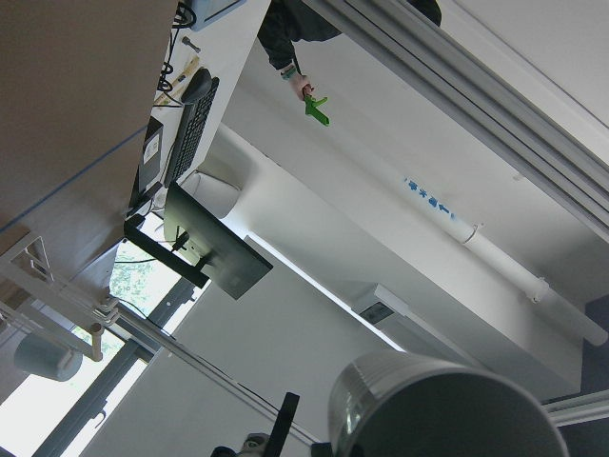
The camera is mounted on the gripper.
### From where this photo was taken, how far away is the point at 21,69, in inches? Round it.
17 inches or so.

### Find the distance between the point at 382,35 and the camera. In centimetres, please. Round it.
It's about 48 centimetres away.

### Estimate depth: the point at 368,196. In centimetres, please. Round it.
259 centimetres, roughly.

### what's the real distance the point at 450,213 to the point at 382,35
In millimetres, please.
Roughly 2272 millimetres in a straight line.

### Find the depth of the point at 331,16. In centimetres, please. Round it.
Its depth is about 49 centimetres.

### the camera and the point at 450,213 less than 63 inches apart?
no

